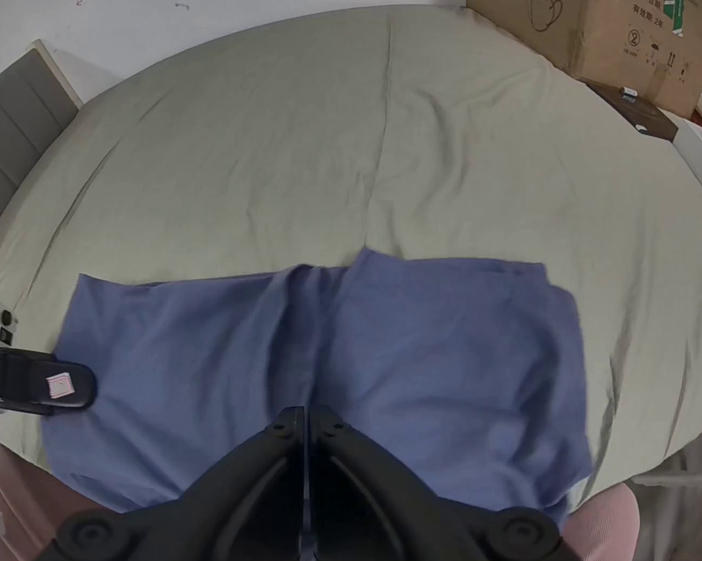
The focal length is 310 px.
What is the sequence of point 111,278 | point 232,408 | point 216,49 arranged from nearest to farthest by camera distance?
point 232,408 → point 111,278 → point 216,49

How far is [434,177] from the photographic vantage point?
0.931 ft

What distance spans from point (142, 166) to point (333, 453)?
0.475 metres

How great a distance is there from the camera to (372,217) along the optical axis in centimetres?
26.5

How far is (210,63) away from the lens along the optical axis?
1.867 feet

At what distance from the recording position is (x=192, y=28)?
2.263ft

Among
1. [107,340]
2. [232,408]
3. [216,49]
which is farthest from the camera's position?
[216,49]

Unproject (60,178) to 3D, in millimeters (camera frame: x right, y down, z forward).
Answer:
(-612, -230, 423)

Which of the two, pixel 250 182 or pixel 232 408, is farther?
pixel 250 182

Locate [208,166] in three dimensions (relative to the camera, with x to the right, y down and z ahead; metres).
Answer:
(-0.174, -0.144, 0.334)

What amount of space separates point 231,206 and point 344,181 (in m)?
0.119

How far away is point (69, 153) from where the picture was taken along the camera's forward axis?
48.5 centimetres

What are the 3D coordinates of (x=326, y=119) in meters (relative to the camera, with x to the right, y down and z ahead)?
(-0.026, -0.204, 0.354)

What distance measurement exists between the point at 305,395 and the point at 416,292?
0.104 metres

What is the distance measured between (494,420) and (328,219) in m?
0.207

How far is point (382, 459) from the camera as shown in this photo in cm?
7.0

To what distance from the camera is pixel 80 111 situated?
2.324ft

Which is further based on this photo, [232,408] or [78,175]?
[78,175]

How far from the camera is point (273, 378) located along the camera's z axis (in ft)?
0.621

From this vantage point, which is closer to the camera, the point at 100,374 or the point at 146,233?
the point at 100,374

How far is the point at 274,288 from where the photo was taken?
0.716ft

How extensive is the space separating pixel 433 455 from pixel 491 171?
264 mm

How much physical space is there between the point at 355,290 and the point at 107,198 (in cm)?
40.1
